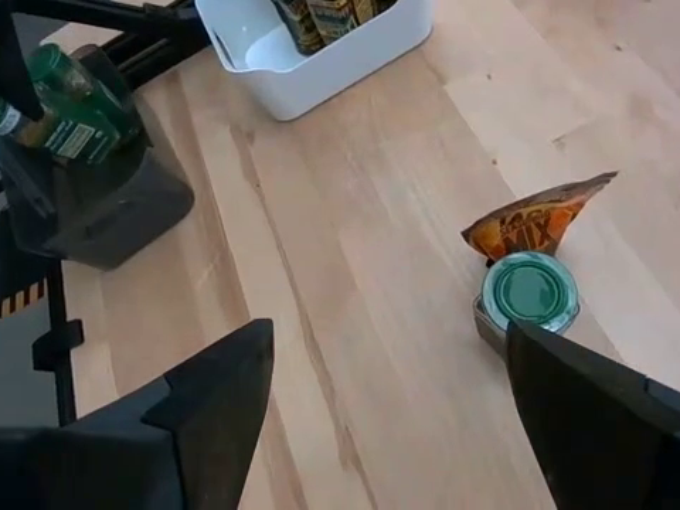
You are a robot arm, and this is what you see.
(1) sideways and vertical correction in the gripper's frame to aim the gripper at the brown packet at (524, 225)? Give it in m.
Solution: right by 0.100 meters, then down by 0.027 meters
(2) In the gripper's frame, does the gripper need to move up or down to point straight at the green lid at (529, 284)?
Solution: down
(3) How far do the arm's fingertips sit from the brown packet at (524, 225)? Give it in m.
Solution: 0.206 meters
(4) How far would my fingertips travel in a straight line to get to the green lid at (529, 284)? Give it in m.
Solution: 0.141 meters
